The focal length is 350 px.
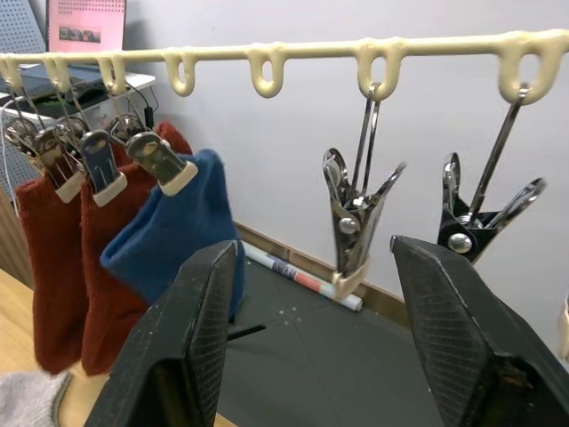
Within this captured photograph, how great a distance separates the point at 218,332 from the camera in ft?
0.25

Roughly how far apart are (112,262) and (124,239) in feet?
0.05

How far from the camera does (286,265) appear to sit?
1481 mm

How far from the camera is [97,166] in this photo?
0.19 m

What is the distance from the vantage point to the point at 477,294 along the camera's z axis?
6.9 centimetres

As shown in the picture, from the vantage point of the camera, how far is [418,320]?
8.7 centimetres

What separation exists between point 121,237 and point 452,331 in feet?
0.58

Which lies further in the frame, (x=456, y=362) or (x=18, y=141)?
(x=18, y=141)

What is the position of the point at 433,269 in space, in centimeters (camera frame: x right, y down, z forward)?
(3.4, 1.3, 7.9)

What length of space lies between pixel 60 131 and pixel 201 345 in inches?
6.72

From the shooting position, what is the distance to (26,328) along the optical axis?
355mm

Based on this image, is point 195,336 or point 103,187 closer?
point 195,336

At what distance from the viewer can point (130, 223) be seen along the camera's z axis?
0.20 meters

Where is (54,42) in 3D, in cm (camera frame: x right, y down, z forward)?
(-88.6, -65.5, 131.9)

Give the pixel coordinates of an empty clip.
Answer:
(355, 222)

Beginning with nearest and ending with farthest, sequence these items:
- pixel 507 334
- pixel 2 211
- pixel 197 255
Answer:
pixel 507 334, pixel 197 255, pixel 2 211

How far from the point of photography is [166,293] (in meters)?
0.07

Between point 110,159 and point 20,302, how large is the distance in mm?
303
